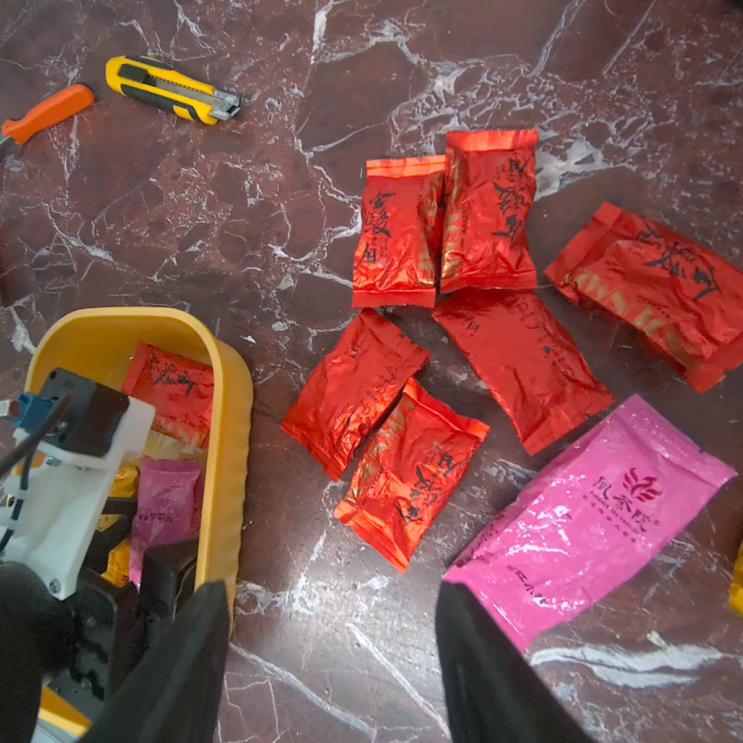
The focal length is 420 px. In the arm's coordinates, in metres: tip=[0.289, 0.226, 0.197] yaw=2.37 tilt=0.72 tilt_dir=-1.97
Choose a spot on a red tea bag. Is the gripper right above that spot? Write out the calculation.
Red tea bag: at (412, 468)
Where the gripper would land: (414, 515)
Offset right in the picture ≈ 0.000 m
Offset up in the picture ≈ 0.025 m
Picture right, in the arm's axes = (cos(yaw), sin(yaw)) = (cos(2.37), sin(2.37)) = (-0.717, 0.697)
Picture up, in the arm's axes = (-sin(yaw), cos(yaw)) = (-0.697, -0.717)
Move = offset right × picture right + offset up × picture up = 0.000 × (-0.717, 0.697) + 0.025 × (-0.697, -0.717) = (-0.017, -0.018) m
Target = tip + move = (0.289, 0.226) + (-0.017, -0.018) = (0.272, 0.208) m
Length of the move = √((-0.017)² + (-0.018)²) = 0.025 m
Lined up (within 0.02 m)? 0.025 ≥ 0.02, so no
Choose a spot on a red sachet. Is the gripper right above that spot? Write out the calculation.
Red sachet: at (709, 313)
Where the gripper would land: (414, 515)
Offset right in the picture ≈ 0.152 m
Offset up in the picture ≈ 0.099 m
Picture right, in the arm's axes = (cos(yaw), sin(yaw)) = (cos(2.37), sin(2.37)) = (-0.717, 0.697)
Picture up, in the arm's axes = (-sin(yaw), cos(yaw)) = (-0.697, -0.717)
Move = offset right × picture right + offset up × picture up = 0.152 × (-0.717, 0.697) + 0.099 × (-0.697, -0.717) = (-0.178, 0.035) m
Target = tip + move = (0.289, 0.226) + (-0.178, 0.035) = (0.111, 0.261) m
Length of the move = √((-0.178)² + 0.035²) = 0.181 m
Lined up (within 0.02 m)? 0.181 ≥ 0.02, so no
